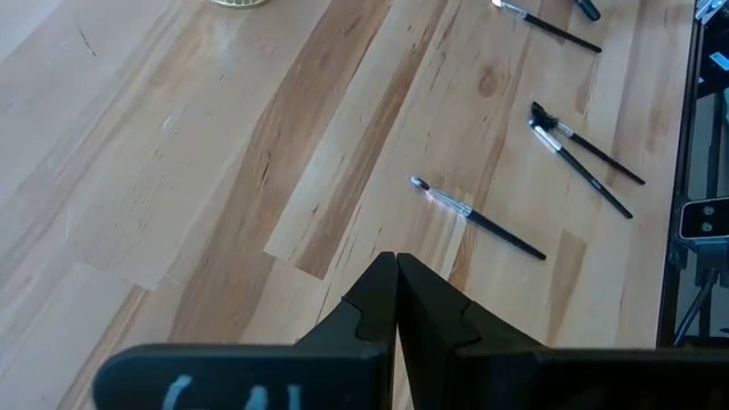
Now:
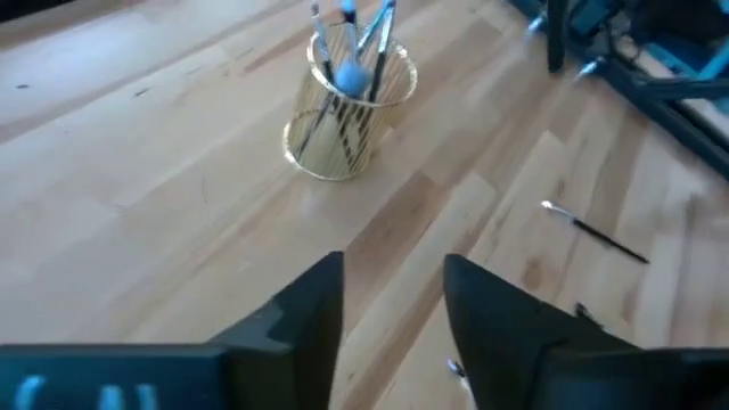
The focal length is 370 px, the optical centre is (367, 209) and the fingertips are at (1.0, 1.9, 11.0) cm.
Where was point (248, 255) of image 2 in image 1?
[171, 108]
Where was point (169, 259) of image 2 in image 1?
[73, 127]
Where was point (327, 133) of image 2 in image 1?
out of view
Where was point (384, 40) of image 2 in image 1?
out of view
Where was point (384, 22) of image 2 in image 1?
out of view
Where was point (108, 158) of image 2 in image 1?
out of view
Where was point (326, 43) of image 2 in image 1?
out of view
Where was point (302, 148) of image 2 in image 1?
out of view
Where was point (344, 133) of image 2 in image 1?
out of view
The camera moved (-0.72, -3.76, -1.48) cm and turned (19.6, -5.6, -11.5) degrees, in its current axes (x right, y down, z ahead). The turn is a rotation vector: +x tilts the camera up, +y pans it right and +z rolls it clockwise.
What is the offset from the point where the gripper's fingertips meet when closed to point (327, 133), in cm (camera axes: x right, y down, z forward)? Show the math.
Same point in image 1: out of view, so can't triangulate
Depth by eye ≈ 28.4 cm
Right of the camera = (x − centre x) × depth / focal length = (327 − 367) × 28.4 / 370 = -3.1 cm
Down from the camera = (y − centre y) × depth / focal length = (133 − 209) × 28.4 / 370 = -5.8 cm
From the fingertips = (right, down, depth) − fingertips = (-3.1, -5.8, 28.4) − (1.0, 1.9, 11.0) = (-4.1, -7.7, 17.4) cm
Between the fingers? no
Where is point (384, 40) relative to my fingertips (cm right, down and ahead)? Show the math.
Same point in image 1: out of view, so can't triangulate
Depth by eye ≈ 26.3 cm
Right of the camera = (x − centre x) × depth / focal length = (384 − 367) × 26.3 / 370 = 1.2 cm
Down from the camera = (y − centre y) × depth / focal length = (40 − 209) × 26.3 / 370 = -12.0 cm
From the fingertips = (right, down, depth) − fingertips = (1.2, -12.0, 26.3) − (1.0, 1.9, 11.0) = (0.2, -13.9, 15.3) cm
Between the fingers? no
